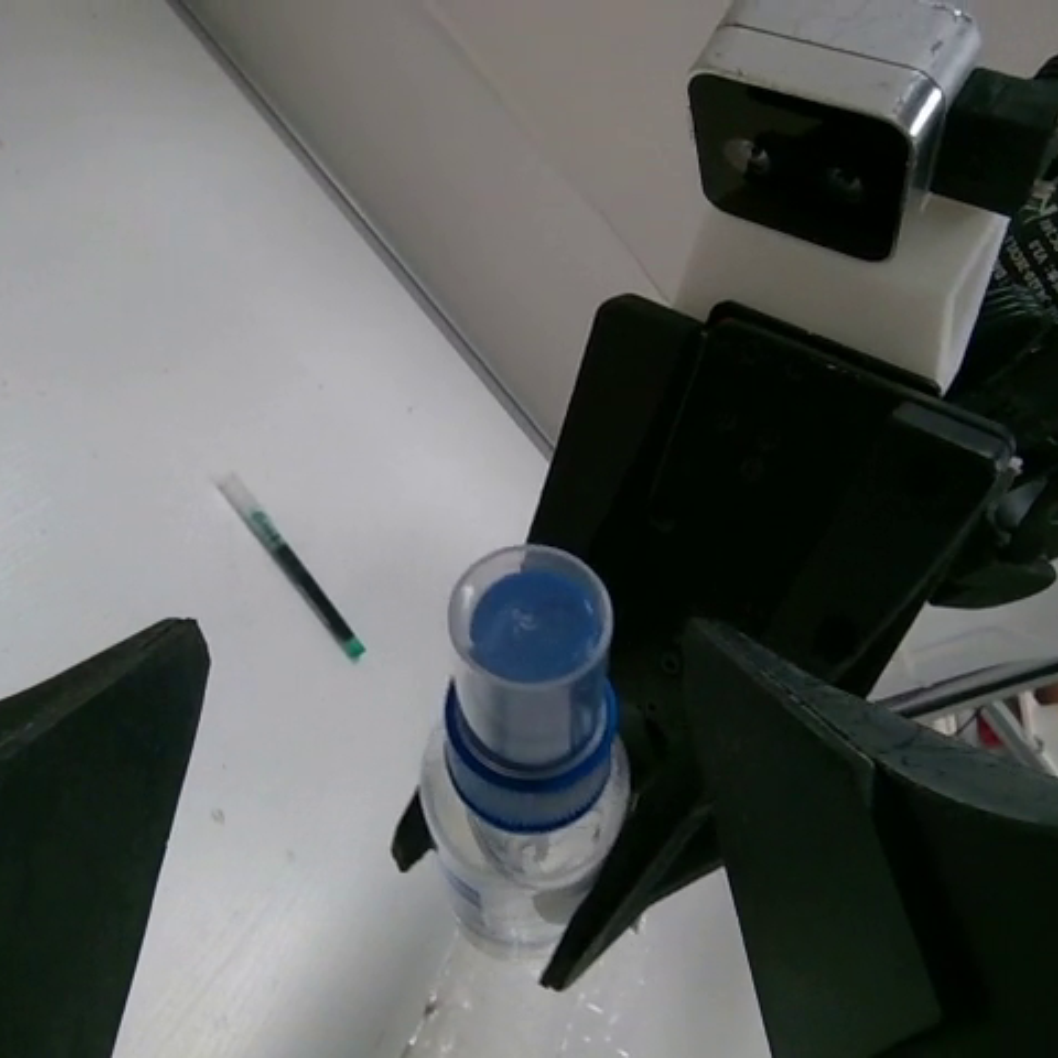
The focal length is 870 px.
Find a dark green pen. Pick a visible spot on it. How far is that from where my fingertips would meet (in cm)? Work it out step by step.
Where the fingertips would meet: pixel (441, 635), depth ~ 14.9 cm
Dark green pen: pixel (294, 569), depth ~ 54.5 cm
Ahead = object depth - fingertip depth = 54.5 - 14.9 = 39.6 cm
Right of the fingertips ~ -10.9 cm
Down from the fingertips ~ 0.2 cm
Total distance = sqrt(ahead**2 + right**2 + down**2) = sqrt(39.6**2 + (-10.9)**2 + 0.2**2) = 41.1 cm
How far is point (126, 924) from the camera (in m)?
0.116
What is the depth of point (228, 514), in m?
0.532
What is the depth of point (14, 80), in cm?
56.9
